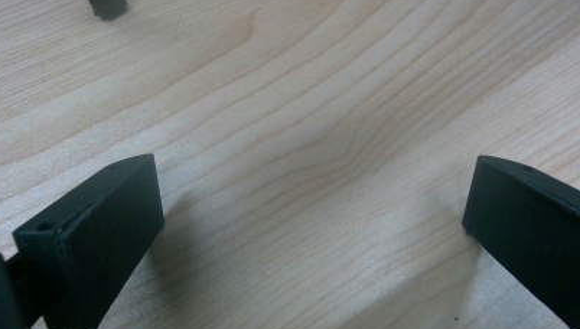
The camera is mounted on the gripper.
The camera is separated from the point at [220, 39] by 0.159 m.
The z-distance from the camera to the point at [152, 85] is 0.150 m.
Along the viewing axis, the point at [64, 6] lies beyond the point at [517, 323] by 0.047 m.
The point at [442, 160] lies at a distance from the point at [446, 253] of about 0.040 m.
Seen from the camera, the point at [442, 160] lies at a depth of 0.140 m.
